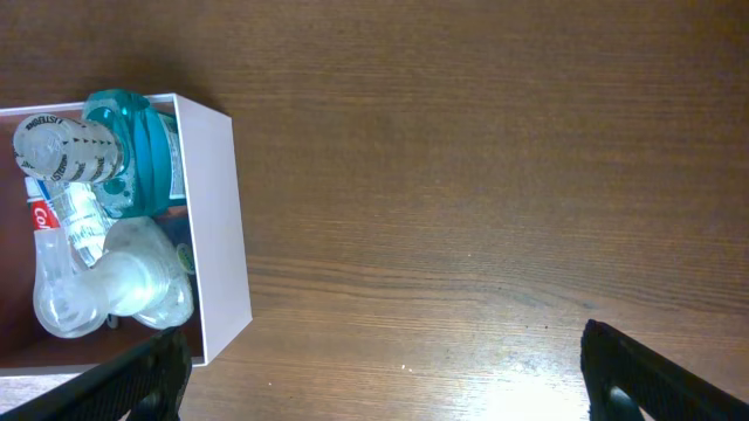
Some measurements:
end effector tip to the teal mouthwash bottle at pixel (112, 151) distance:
183 millimeters
